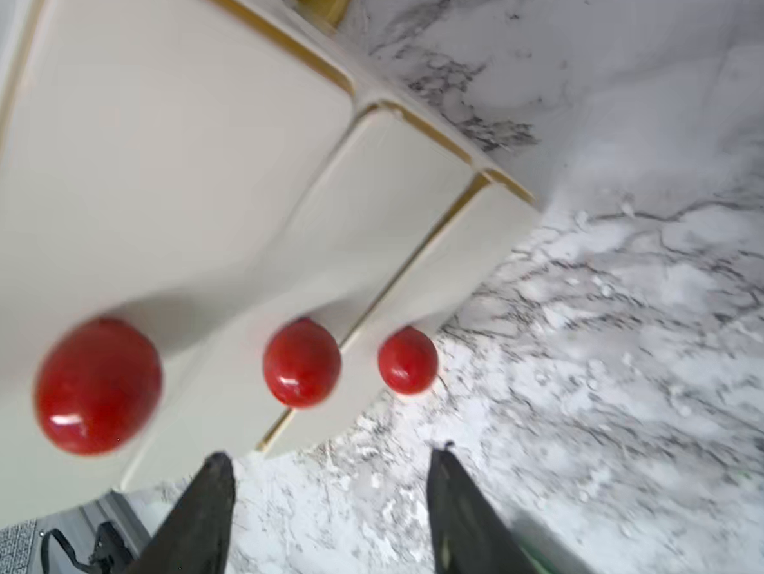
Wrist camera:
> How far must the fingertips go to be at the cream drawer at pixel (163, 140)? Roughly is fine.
Roughly 8 cm.
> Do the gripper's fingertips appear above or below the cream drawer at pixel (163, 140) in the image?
Below.
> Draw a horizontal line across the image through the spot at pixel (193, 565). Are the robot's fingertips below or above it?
Above.
